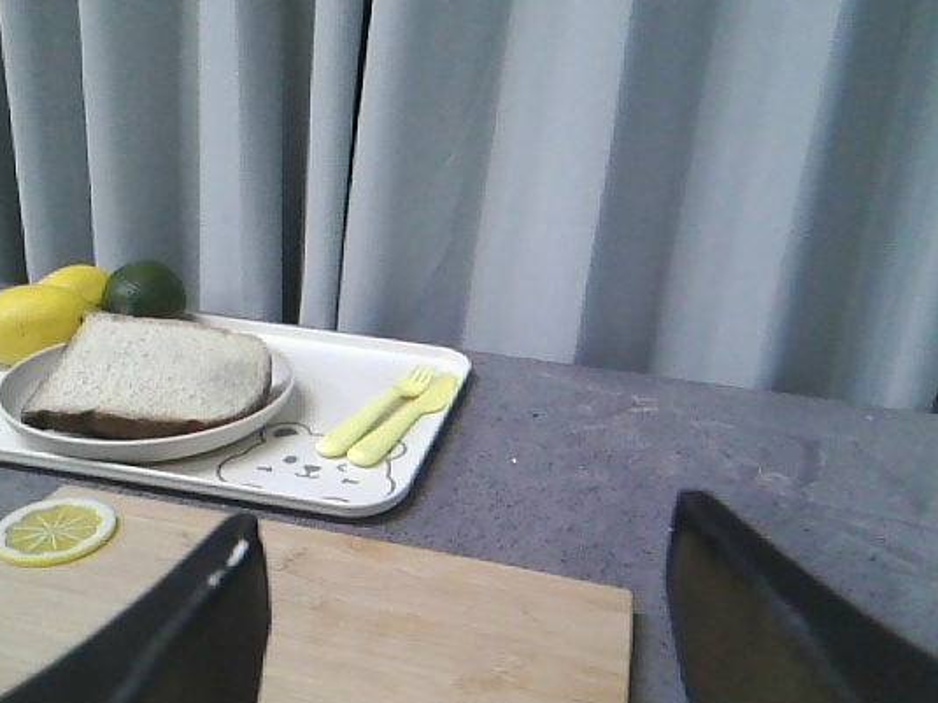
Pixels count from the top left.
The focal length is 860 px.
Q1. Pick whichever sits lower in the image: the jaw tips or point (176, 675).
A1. point (176, 675)

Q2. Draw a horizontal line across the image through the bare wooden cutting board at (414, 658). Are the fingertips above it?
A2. yes

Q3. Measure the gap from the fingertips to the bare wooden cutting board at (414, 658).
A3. 29.6 cm

